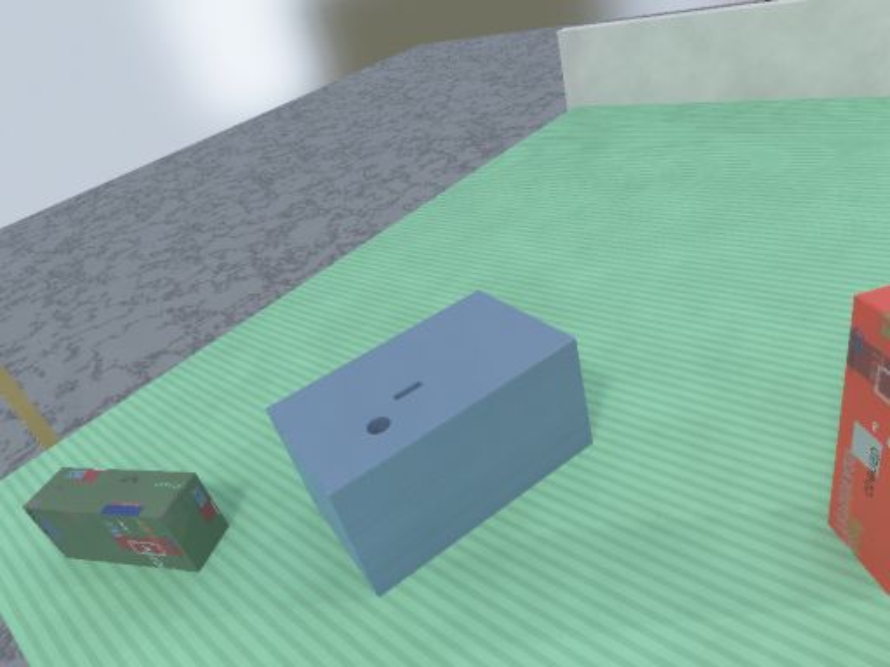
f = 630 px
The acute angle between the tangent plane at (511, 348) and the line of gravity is 90°.
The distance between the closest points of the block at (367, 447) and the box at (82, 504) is 5.2 cm.
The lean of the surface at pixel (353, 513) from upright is 0°.
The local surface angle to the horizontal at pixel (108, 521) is 88°.
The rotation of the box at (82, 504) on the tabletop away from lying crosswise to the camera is 16°.
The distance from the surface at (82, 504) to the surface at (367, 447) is 18.1 cm.
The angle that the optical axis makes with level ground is 32°.
